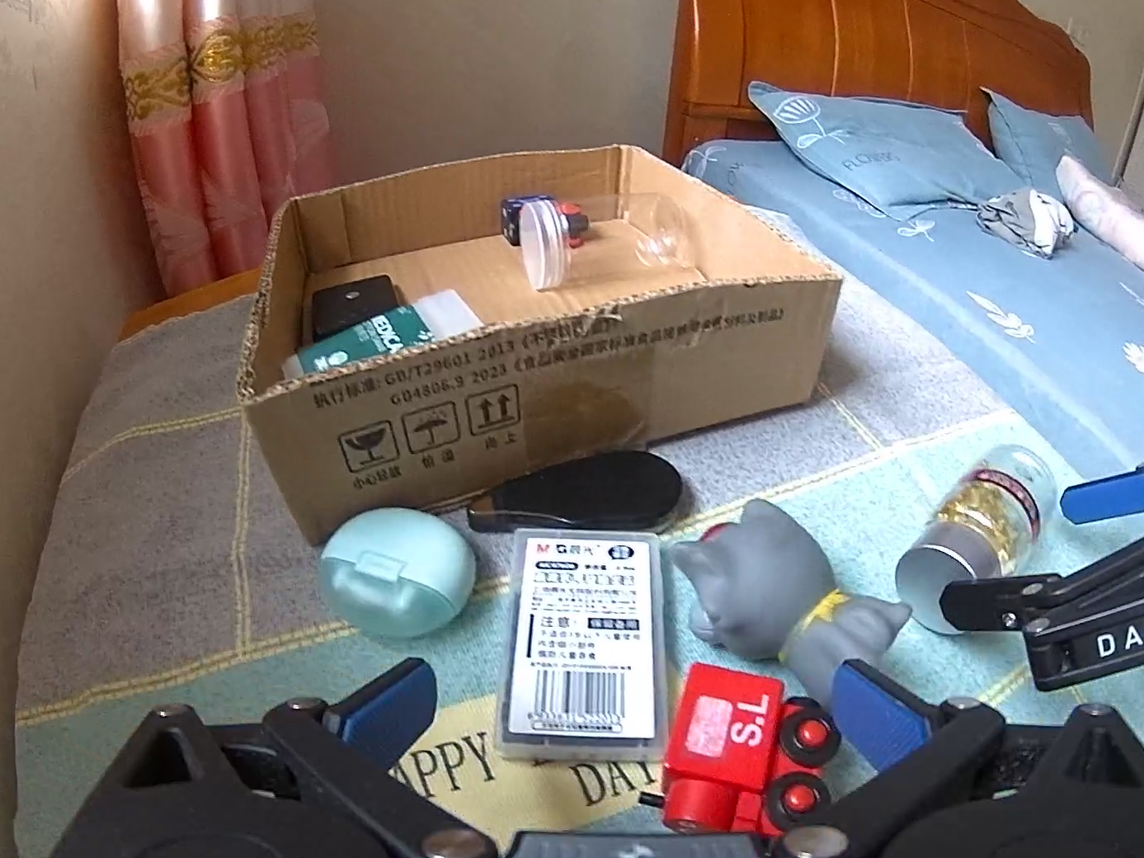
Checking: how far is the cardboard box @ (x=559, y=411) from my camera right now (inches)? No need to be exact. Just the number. 9
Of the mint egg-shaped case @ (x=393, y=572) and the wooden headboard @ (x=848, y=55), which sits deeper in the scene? wooden headboard
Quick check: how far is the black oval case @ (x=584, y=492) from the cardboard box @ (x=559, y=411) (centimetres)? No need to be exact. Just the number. 3
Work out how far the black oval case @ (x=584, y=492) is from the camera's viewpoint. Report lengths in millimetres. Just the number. 244
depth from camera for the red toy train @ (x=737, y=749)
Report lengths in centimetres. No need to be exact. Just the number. 16
